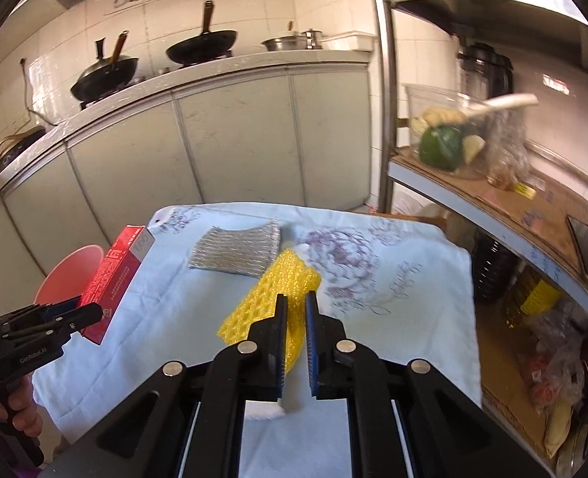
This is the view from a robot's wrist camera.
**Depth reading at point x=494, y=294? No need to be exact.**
531 mm

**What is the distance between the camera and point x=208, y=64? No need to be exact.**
564 mm

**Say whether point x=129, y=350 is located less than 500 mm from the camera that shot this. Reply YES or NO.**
YES

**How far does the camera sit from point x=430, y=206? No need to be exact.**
565 mm

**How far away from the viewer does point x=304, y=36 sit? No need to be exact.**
701 mm

